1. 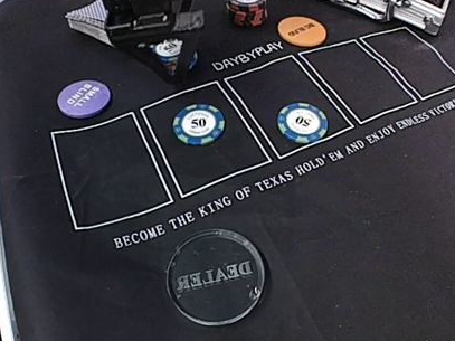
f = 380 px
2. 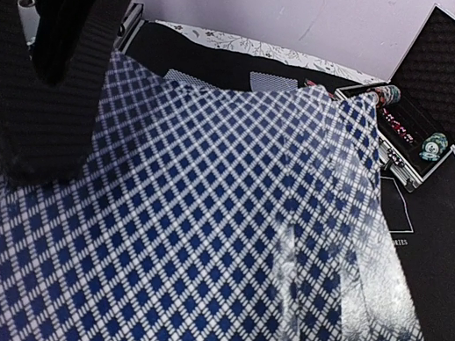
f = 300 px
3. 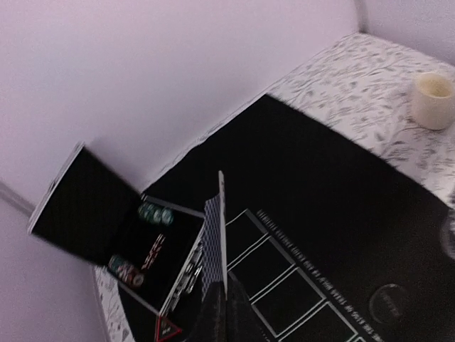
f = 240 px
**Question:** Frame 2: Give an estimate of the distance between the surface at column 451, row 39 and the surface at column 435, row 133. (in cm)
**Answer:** 18.7

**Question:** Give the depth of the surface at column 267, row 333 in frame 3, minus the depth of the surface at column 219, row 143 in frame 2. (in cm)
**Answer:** 24.4

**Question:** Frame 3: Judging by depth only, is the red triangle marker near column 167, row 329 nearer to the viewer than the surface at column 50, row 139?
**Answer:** Yes.

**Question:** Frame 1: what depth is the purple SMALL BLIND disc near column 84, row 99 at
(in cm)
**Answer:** 31.3

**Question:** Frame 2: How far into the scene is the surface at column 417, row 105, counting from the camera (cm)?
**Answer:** 52.1

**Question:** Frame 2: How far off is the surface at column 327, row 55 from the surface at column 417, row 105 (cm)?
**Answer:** 25.5

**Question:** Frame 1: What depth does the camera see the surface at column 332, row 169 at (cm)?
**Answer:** 27.3

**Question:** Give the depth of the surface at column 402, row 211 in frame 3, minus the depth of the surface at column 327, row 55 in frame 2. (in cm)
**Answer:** -33.9

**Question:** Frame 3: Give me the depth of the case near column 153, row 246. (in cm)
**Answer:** 47.8

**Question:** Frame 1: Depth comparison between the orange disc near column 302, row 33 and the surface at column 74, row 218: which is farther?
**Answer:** orange disc near column 302, row 33

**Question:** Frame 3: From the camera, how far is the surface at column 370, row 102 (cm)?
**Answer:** 48.7

